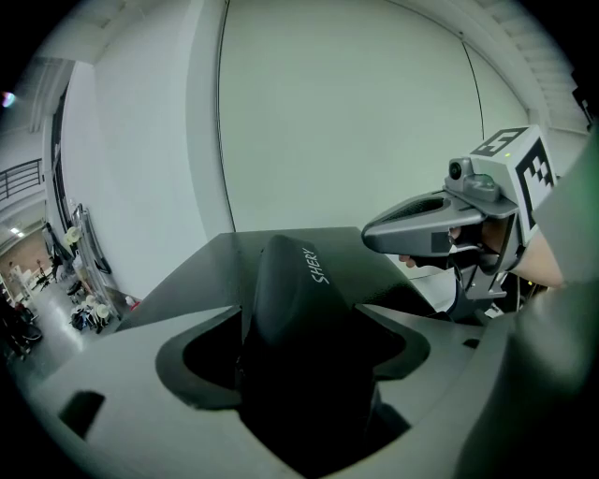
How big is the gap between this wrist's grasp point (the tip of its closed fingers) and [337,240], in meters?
0.21

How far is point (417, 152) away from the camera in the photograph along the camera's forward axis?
0.55m

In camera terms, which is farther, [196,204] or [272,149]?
[272,149]

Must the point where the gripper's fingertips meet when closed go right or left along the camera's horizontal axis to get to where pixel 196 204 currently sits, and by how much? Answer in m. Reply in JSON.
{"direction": "left", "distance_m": 0.412}

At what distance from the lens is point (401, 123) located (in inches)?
19.74

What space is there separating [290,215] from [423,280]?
1056mm

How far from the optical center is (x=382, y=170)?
2.006 ft

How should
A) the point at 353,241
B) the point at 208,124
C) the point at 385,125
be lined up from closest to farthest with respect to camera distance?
the point at 353,241
the point at 208,124
the point at 385,125

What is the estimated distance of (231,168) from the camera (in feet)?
2.00

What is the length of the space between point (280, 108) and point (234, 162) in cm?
32.8

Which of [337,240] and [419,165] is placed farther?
[419,165]

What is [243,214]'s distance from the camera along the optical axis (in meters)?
0.71

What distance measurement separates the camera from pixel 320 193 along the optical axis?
66.6 centimetres

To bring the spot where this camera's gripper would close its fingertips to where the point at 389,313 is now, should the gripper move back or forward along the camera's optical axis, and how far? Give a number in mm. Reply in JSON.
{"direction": "back", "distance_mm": 29}

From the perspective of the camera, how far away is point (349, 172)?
0.62 metres

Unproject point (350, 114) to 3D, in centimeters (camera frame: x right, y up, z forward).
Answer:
(23.1, 56.9, 50.7)

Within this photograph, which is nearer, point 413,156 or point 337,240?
point 337,240

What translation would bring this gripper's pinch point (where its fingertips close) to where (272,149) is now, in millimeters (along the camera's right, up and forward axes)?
(-134, 461, 470)

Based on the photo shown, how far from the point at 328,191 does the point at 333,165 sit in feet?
0.41

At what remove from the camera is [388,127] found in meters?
0.52

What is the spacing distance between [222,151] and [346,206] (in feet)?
2.23

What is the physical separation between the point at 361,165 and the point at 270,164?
43.7 centimetres

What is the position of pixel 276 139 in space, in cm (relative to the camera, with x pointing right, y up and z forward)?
(-10.8, 44.7, 56.3)

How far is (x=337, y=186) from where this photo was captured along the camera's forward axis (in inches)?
25.66

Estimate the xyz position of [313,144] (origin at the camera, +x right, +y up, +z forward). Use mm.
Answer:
(58, 425, 573)

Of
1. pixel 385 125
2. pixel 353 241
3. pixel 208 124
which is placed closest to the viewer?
pixel 353 241

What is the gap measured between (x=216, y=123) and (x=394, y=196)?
3.199ft
